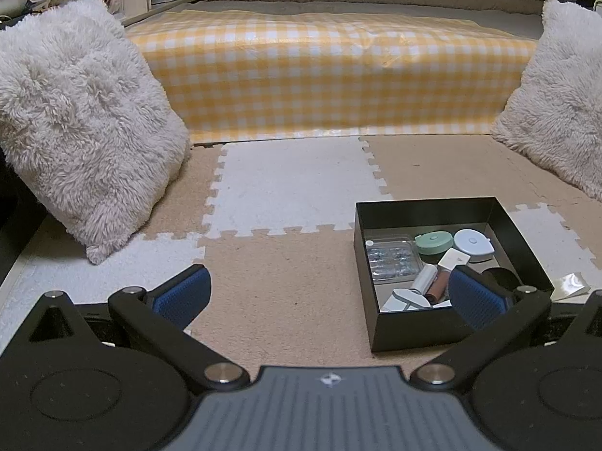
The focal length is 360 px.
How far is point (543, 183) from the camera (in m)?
0.614
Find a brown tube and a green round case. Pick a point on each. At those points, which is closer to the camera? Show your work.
Brown tube: pixel (439, 283), depth ≈ 39.8 cm
Green round case: pixel (435, 243), depth ≈ 44.5 cm
Depths: 39.8 < 44.5
Answer: brown tube
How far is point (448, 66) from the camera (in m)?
0.677
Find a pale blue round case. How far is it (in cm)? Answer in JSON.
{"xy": [474, 243], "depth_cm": 45.4}
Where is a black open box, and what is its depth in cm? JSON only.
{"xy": [515, 236], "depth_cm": 40.1}
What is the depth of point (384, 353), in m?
0.343
